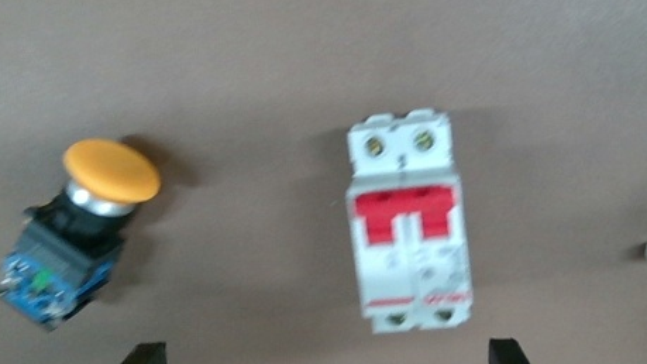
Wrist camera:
Is it necessary for the circuit breaker to move right to become aligned with the motionless gripper? Answer: No.
If the goal is alignment with the orange-capped switch, is the correct sideways move for the gripper right or left? Answer: Left.
Would the fingertips end up short of the orange-capped switch if the gripper moved forward exactly 0.05 m? Answer: Yes.
